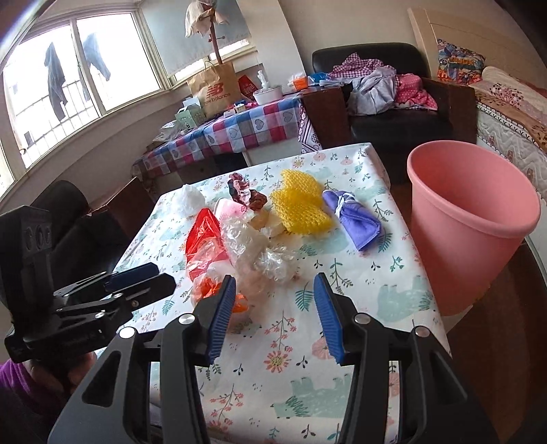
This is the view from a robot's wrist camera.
Input: For this image, is the spot at (219, 295) less than 70 millimetres away from the camera? Yes or no?
Output: No
Input: How far off is the spot at (272, 323) from whoever took this picture, in mm?
Output: 183 millimetres or so.
Input: Depth check: which is nearer the camera, the spot at (182, 137) or the spot at (447, 243)?
Output: That's the spot at (447, 243).
Input: Say which is nearer to the lens: the spot at (266, 52) or the spot at (415, 229).
Output: I'd say the spot at (415, 229).
Input: I want to know how far the spot at (447, 243) is from the spot at (261, 399). In mm, please.
Output: Somewhere around 250 millimetres.
